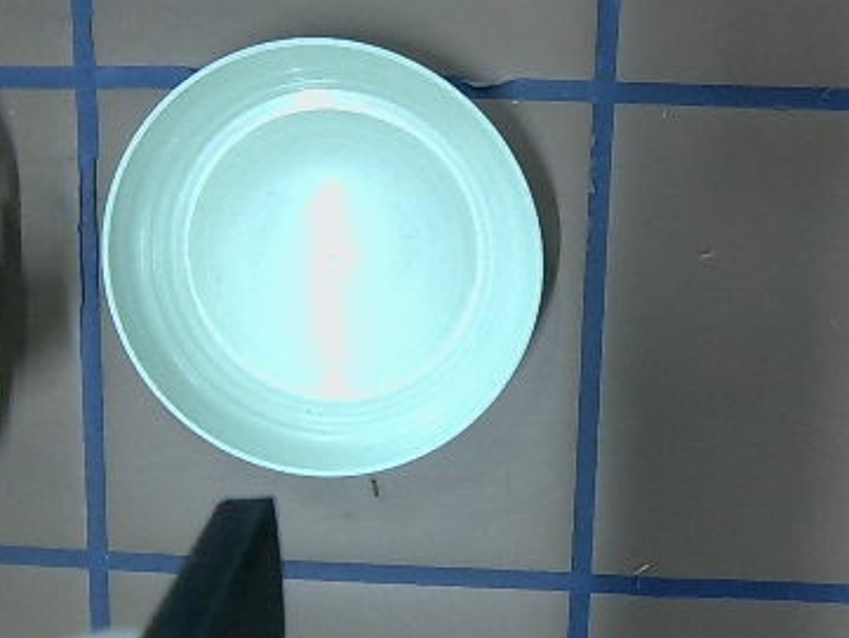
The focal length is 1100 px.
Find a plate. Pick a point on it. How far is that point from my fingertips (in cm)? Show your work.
Where the fingertips would meet: at (608, 518), depth ~ 15.9 cm
Plate: at (325, 236), depth ~ 50.9 cm
Forward = object depth - fingertip depth = 50.9 - 15.9 = 35.0 cm
Right of the fingertips ~ -10.6 cm
Down from the fingertips ~ -4.5 cm
Distance = sqrt(forward**2 + right**2 + down**2) = sqrt(35.0**2 + (-10.6)**2 + (-4.5)**2) = 36.8 cm
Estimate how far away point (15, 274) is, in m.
0.523
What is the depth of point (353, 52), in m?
0.478
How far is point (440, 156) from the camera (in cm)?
49.8
